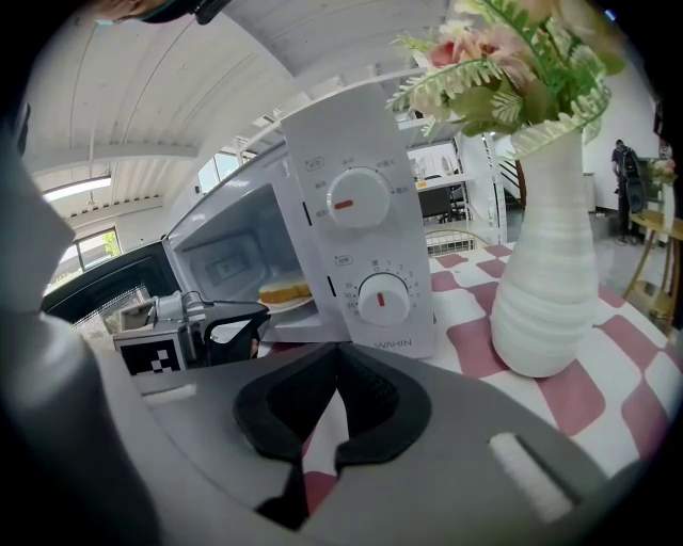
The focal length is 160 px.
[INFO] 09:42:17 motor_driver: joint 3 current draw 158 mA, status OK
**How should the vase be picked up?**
Grip it gently but firmly around its body and keep it upright so the flowers don't tip it over.

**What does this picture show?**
It shows a wide-angle gripper view of an open microwave with bread inside, next to a vase of flowers on a checkered tablecloth.

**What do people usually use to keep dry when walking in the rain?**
An umbrella

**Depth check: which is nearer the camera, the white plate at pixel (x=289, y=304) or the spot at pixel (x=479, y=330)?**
The spot at pixel (x=479, y=330)

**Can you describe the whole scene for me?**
A white microwave with two dials stands open on a table with a checkered cloth, with bread on a plate inside. A white vase of flowers stands to the right, and gripper jaws reach in from the bottom while another gripper is near the open microwave. Behind them is a bright room with a white ceiling, and a person in dark clothes stands in the background.

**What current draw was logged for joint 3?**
158 mA

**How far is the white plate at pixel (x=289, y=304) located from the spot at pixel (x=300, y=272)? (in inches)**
Approx. 2.9 inches

